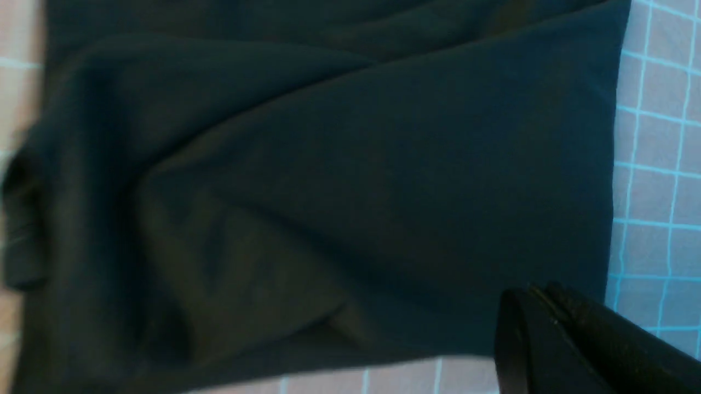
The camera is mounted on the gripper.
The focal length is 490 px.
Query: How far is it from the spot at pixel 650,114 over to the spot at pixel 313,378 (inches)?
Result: roughly 12.1 in
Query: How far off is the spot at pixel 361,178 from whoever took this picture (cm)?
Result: roughly 28.1 cm
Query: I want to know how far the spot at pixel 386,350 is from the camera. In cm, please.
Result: roughly 28.9 cm
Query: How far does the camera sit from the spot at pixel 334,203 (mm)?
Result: roughly 276 mm
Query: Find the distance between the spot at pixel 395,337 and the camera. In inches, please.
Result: roughly 11.2 in
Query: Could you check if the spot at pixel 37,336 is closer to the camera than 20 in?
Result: yes
